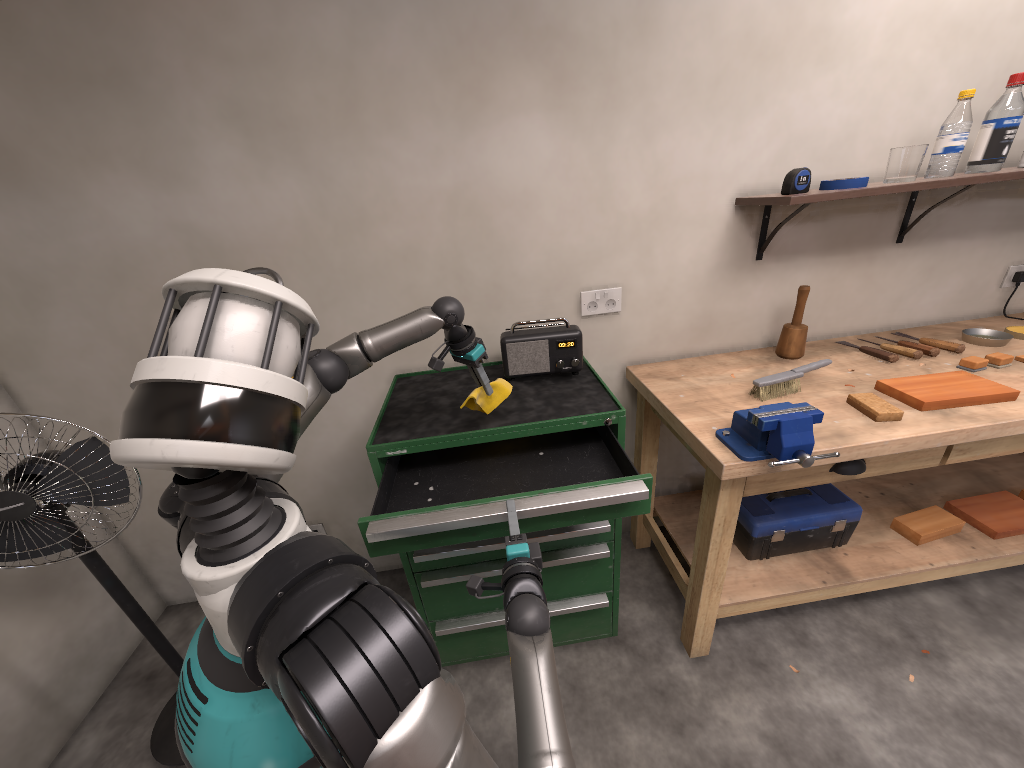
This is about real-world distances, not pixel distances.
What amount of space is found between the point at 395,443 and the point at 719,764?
4.230 ft

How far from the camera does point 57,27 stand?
3.012 ft

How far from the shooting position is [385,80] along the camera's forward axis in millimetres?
1029

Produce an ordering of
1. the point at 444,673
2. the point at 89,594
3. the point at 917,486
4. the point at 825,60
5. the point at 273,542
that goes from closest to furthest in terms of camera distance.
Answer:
the point at 444,673, the point at 273,542, the point at 825,60, the point at 89,594, the point at 917,486

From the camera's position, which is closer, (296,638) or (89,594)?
(296,638)

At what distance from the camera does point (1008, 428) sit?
0.97m

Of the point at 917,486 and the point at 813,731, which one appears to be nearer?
the point at 813,731

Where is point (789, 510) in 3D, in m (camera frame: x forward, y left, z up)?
(1.343, -0.972, -0.443)

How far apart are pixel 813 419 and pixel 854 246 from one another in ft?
3.11

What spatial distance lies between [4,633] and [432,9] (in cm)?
219.7

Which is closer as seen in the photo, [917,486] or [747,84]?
[747,84]

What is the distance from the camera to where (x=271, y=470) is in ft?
1.14

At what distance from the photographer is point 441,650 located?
1.35m

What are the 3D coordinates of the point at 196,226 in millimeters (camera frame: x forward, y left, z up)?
(1123, 924, 461)

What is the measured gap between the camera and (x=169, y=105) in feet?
3.29

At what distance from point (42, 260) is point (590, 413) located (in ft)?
5.38

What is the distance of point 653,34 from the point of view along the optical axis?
105.1 centimetres

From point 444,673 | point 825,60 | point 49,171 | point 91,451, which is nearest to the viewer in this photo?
point 444,673

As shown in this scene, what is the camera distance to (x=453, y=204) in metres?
1.17

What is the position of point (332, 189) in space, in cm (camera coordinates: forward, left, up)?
(112.1, 52.5, 56.9)

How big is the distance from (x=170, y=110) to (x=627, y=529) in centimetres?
220.0

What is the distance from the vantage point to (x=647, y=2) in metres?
1.02

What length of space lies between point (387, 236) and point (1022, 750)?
2320 millimetres
